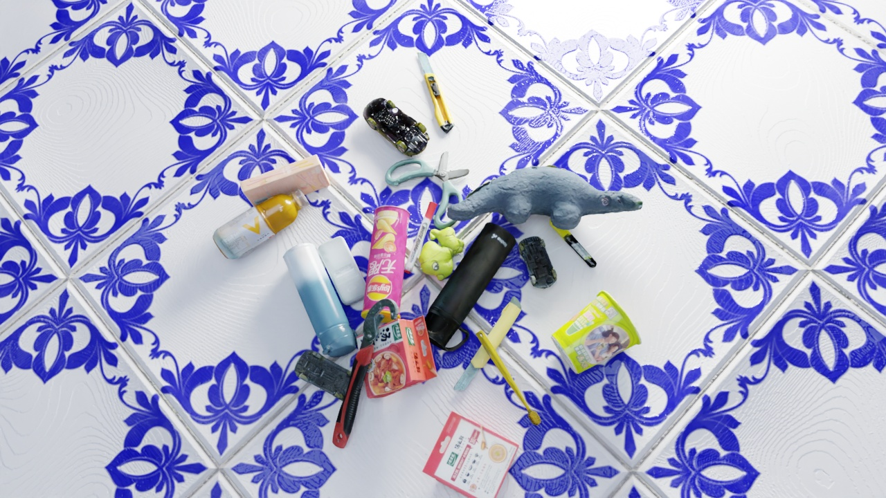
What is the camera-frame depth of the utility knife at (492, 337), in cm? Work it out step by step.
Edge pixels: (518, 300), (461, 391)
Real size across the line of sight ≈ 19.3 cm
Apparent size = √((518 − 461)² + (391 − 300)²) = 107 px
Focal length ≈ 640 px
Depth = focal length × real size ÷ apparent size = 640 × 19.3 ÷ 107 = 115.4 cm
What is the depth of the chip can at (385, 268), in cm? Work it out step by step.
Edge pixels: (378, 207), (365, 318)
Real size across the line of sight ≈ 20.8 cm
Apparent size = √((378 − 365)² + (318 − 207)²) = 112 px
Depth = focal length × real size ÷ apparent size = 640 × 20.8 ÷ 112 = 118.9 cm
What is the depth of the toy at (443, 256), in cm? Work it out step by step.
Edge pixels: (451, 227), (430, 275)
Real size across the line of sight ≈ 10.0 cm
Apparent size = √((451 − 430)² + (275 − 227)²) = 52 px
Depth = focal length × real size ÷ apparent size = 640 × 10.0 ÷ 52 = 123.1 cm
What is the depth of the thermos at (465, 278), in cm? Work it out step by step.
Edge pixels: (498, 225), (437, 346)
Real size across the line of sight ≈ 24.9 cm
Apparent size = √((498 − 437)² + (346 − 225)²) = 136 px
Depth = focal length × real size ÷ apparent size = 640 × 24.9 ÷ 136 = 117.2 cm
